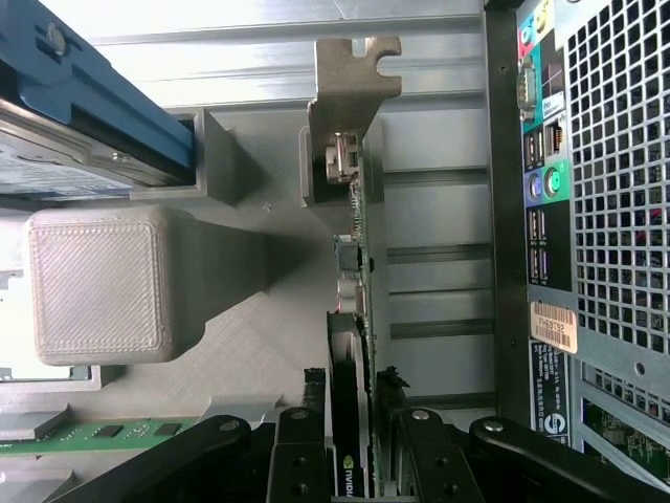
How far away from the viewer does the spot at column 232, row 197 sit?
0.208 m
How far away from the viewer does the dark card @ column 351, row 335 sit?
0.138 m
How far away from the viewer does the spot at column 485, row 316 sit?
0.217 m
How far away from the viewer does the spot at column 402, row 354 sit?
0.218 m
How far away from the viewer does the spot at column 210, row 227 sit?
0.104 m
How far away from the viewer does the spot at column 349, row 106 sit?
0.101 m
